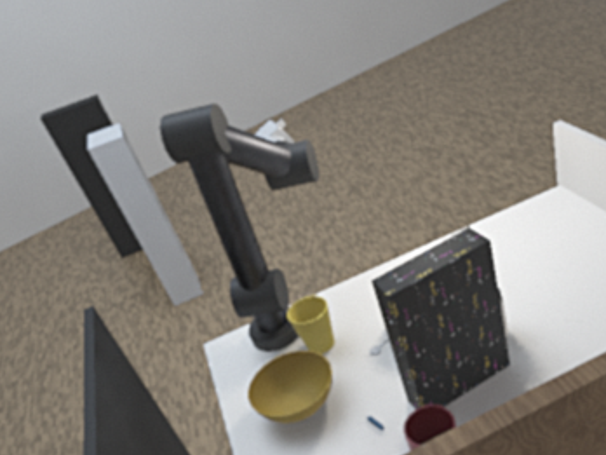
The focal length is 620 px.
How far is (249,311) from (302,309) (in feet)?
0.355

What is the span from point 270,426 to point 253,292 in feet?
0.906

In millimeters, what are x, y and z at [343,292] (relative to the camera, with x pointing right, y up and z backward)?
(96, -152, -1442)

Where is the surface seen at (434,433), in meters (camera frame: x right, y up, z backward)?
(0.218, -0.343, -0.993)

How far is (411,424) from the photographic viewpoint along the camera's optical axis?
96.5 cm

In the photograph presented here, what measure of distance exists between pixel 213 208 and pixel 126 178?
1547 millimetres

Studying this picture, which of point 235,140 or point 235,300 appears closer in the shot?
point 235,140

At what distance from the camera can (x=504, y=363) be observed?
3.552 ft

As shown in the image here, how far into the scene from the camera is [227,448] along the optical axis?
6.879ft

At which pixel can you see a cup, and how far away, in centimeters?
(316,330), 123.8 centimeters

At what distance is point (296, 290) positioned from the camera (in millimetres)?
2764

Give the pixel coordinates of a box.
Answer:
(444, 319)

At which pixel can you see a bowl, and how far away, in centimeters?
(291, 386), 121.8 centimeters

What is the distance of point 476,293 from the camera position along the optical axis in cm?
98.7

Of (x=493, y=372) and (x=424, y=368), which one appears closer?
(x=424, y=368)

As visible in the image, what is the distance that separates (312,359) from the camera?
1209mm

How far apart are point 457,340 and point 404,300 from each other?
152mm

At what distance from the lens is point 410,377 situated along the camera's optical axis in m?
1.011

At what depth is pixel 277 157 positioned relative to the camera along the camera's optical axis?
1270 mm

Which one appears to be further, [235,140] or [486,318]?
[235,140]
